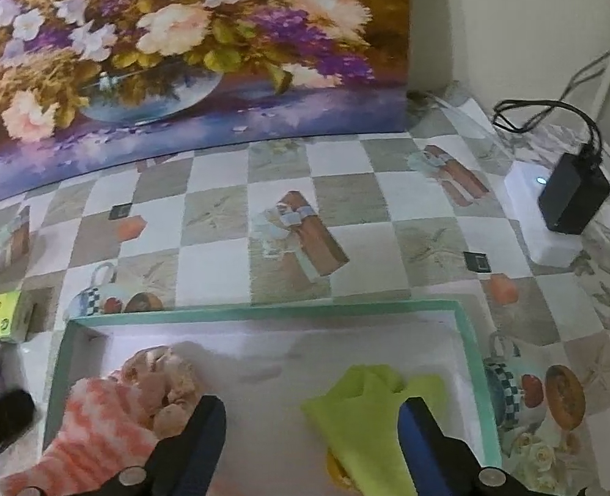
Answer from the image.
how much farther the spot at pixel x=228, y=204 is than the spot at pixel x=322, y=383 (mm) = 108
viewer distance to the spot at pixel x=236, y=190 (mm) = 358
the spot at pixel x=318, y=99 range from camera (mm) = 389
closer to viewer the spot at pixel x=418, y=18 vs the spot at pixel x=518, y=421 = spot at pixel x=518, y=421
the spot at pixel x=443, y=186 range from camera (mm) = 354
